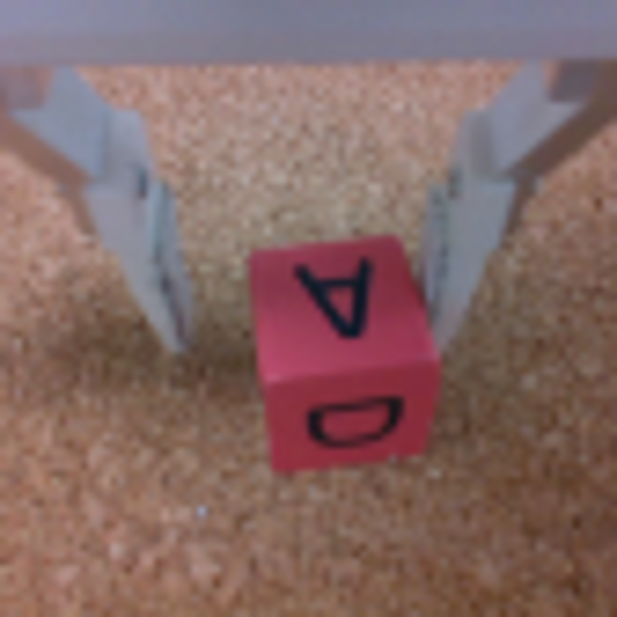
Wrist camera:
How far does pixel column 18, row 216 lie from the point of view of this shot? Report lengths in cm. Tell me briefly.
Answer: Looking through the camera, pixel column 18, row 216 is about 22.4 centimetres away.
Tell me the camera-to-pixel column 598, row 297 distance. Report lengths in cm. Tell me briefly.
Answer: Pixel column 598, row 297 has a depth from the camera of 20.9 centimetres.
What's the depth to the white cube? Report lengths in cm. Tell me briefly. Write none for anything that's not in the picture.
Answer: none
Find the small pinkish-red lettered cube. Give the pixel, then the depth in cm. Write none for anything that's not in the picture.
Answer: column 341, row 363, 16.4 centimetres
